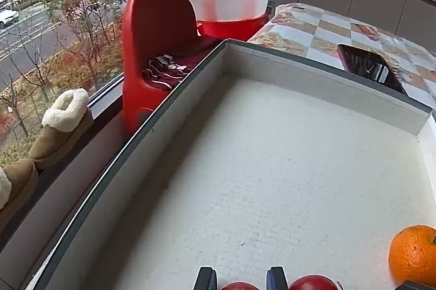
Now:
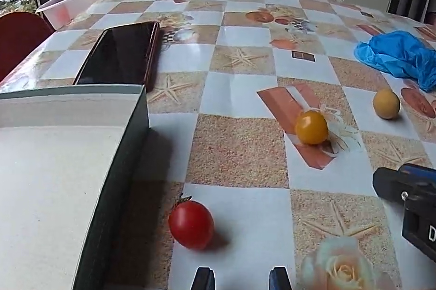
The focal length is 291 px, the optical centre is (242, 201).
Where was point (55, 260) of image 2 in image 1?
[426, 218]
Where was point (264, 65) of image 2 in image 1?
out of view
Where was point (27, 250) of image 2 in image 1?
[401, 206]
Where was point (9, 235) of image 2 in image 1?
[378, 190]
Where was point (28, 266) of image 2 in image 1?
[408, 218]
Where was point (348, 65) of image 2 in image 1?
out of view
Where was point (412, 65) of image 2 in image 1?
out of view
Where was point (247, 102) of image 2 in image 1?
out of view
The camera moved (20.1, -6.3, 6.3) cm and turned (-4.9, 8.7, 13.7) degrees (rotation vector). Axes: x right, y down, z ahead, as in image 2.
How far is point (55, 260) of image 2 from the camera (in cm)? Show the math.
Same point in image 1: (426, 218)
Lens distortion: too large to triangulate
Depth by eye ≈ 13.0 cm
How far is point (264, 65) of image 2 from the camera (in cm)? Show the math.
Same point in image 1: out of view, so can't triangulate
Depth by eye ≈ 26.1 cm
